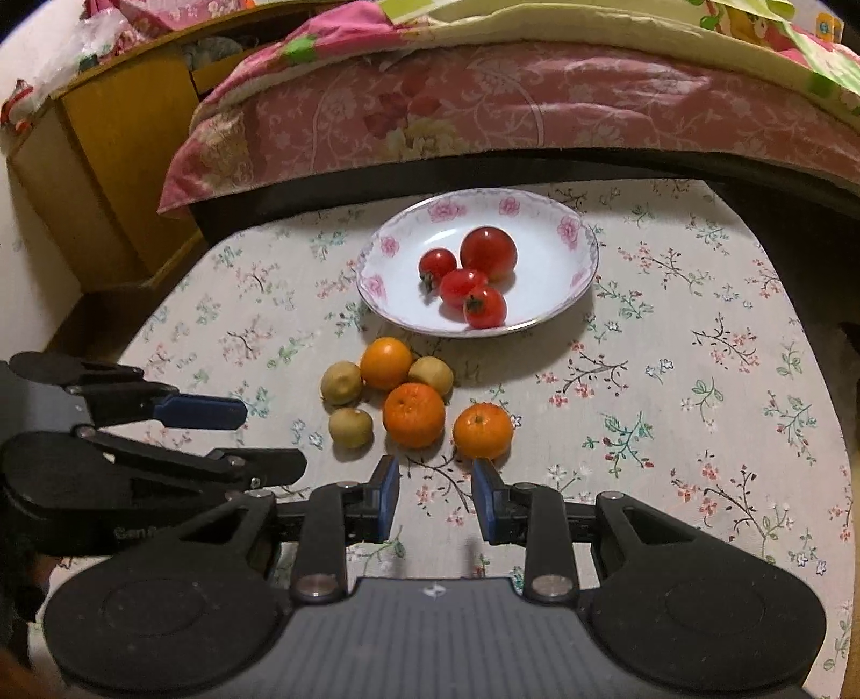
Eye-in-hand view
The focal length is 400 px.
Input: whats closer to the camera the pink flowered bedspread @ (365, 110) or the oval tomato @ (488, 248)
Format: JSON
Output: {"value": "oval tomato"}
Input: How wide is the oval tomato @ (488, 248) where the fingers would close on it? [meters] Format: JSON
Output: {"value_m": 0.042}
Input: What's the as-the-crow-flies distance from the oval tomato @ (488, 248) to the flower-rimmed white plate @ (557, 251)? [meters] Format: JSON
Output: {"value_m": 0.066}
